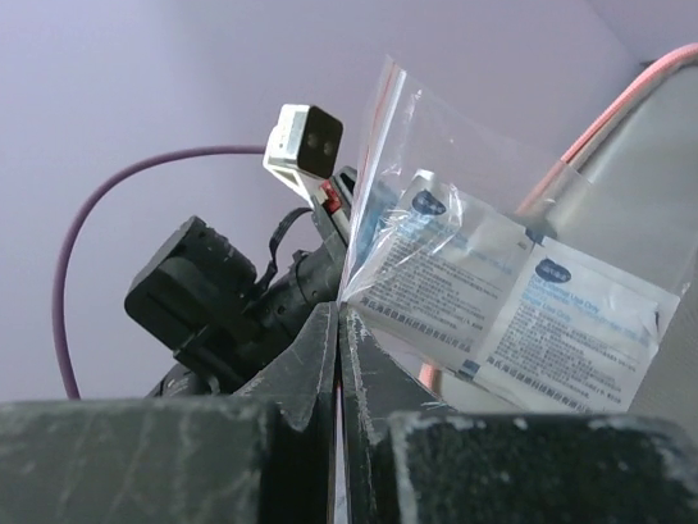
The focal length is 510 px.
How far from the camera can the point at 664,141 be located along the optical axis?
0.842ft

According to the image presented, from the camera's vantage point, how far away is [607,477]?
0.031 meters

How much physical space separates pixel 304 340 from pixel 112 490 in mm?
82

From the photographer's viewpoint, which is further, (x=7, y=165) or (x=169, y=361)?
(x=169, y=361)

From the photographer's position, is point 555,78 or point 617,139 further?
point 555,78

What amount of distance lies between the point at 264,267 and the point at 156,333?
0.352 metres

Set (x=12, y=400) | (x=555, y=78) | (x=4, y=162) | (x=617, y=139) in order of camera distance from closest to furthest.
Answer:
(x=617, y=139), (x=4, y=162), (x=12, y=400), (x=555, y=78)

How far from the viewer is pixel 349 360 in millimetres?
99

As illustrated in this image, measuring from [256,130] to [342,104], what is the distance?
11.8 cm

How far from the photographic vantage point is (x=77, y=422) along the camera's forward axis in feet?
0.109

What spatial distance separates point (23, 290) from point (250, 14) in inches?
16.27

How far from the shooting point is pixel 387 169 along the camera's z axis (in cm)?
15.4

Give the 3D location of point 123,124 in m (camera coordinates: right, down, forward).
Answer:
(-0.256, -0.156, 0.566)

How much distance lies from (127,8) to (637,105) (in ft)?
1.741

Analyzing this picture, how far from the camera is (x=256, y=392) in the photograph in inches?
3.23

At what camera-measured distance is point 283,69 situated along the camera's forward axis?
0.617 metres

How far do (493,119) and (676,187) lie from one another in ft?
1.607

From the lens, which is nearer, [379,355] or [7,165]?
[379,355]

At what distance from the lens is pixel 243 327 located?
29.8cm

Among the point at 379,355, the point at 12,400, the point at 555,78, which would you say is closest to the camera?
the point at 379,355

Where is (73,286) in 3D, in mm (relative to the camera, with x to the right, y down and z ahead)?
(-318, 28, 575)

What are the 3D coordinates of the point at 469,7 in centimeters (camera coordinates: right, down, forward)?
(16.4, -34.8, 68.0)

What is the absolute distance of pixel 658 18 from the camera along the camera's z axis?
26.97 inches
